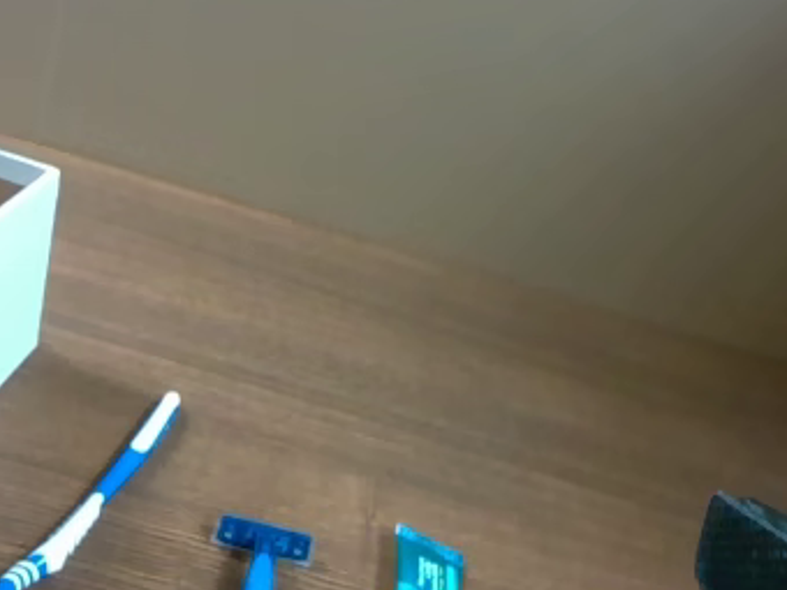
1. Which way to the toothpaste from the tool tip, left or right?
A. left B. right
B. right
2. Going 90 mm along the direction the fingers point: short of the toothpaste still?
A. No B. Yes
B. Yes
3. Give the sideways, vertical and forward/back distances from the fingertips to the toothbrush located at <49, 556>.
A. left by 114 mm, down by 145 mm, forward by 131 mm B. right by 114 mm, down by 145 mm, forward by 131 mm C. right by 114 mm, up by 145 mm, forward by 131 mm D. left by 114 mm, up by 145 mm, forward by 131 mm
A. left by 114 mm, down by 145 mm, forward by 131 mm
